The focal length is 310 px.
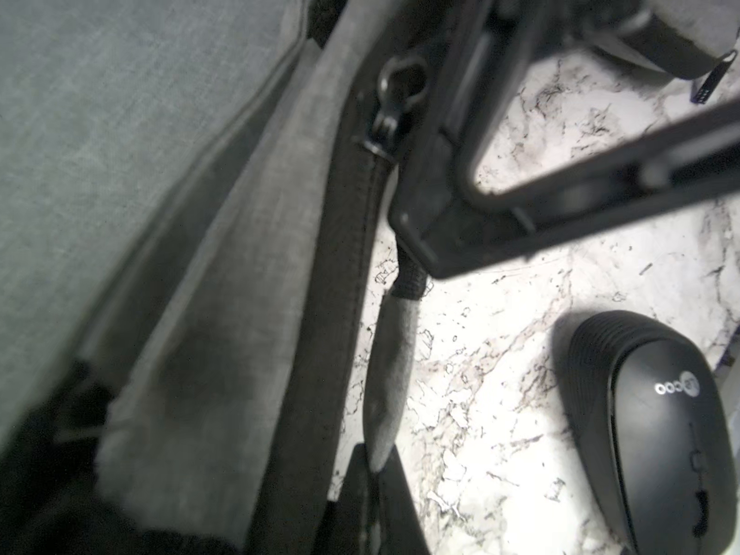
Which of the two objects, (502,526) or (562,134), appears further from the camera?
(562,134)

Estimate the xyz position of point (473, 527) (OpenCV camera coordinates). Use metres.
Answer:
(0.044, 0.100, 0.134)

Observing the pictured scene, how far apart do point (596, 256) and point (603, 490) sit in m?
0.111

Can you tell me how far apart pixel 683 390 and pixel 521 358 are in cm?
6.3

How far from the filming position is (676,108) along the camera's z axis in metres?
0.221

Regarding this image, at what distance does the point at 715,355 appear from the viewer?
0.590 feet

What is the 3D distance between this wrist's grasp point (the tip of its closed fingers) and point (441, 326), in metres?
0.076

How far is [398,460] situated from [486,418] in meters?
0.080

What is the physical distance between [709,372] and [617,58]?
0.199 meters

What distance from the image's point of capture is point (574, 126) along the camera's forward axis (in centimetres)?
20.2

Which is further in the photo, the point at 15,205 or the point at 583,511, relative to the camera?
the point at 583,511

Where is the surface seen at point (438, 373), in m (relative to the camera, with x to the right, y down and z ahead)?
(0.032, 0.043, 0.148)

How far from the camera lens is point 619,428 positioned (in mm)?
129

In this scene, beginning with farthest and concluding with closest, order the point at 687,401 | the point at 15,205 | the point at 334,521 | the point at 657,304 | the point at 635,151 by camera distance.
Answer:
the point at 657,304 → the point at 687,401 → the point at 15,205 → the point at 334,521 → the point at 635,151

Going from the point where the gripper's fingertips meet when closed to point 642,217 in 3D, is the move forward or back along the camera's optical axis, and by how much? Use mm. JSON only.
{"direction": "back", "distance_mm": 49}

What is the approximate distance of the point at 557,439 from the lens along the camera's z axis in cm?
15.1

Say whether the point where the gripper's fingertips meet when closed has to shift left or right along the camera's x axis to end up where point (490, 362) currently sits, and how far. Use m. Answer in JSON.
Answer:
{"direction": "right", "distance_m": 0.062}

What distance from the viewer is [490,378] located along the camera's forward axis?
152 millimetres

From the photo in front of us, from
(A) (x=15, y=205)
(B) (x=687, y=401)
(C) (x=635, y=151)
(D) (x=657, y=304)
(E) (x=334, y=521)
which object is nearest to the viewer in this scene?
(C) (x=635, y=151)

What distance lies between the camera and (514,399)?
0.152 meters

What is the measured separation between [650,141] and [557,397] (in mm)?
145

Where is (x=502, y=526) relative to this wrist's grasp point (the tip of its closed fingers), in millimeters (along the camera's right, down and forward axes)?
(60, 51, 41)

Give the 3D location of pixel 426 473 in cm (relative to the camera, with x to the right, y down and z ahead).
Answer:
(2.4, 8.0, 13.5)

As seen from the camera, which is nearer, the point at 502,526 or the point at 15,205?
the point at 15,205

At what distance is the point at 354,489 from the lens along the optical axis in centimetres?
7.3

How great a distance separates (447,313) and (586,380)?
6.7 cm

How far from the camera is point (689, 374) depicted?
0.455ft
